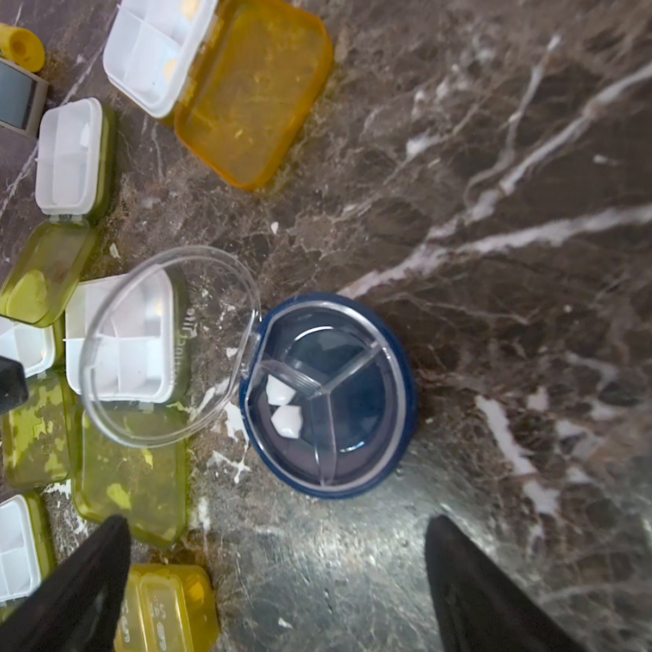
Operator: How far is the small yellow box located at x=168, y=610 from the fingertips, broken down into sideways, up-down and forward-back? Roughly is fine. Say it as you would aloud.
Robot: left by five centimetres / down by ten centimetres / forward by four centimetres
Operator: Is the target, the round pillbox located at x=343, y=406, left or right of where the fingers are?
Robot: right
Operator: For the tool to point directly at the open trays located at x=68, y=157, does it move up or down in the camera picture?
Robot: up
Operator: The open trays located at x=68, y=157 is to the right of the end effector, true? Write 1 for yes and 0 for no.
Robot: 0
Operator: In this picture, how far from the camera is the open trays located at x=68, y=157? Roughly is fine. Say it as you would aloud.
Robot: twenty-three centimetres
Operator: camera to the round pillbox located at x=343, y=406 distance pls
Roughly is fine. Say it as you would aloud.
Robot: fourteen centimetres
